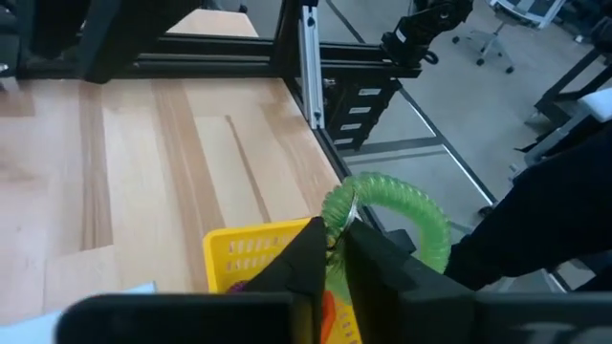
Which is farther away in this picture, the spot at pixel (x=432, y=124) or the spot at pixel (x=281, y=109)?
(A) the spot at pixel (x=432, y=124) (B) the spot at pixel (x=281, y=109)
(A)
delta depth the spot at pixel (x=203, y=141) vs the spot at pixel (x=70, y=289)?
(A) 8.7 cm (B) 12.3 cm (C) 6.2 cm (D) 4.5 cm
(B)
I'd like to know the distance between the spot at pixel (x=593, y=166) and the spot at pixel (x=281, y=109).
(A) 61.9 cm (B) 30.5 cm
(A)
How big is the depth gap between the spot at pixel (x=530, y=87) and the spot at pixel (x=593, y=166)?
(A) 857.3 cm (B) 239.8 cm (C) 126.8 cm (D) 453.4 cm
(B)
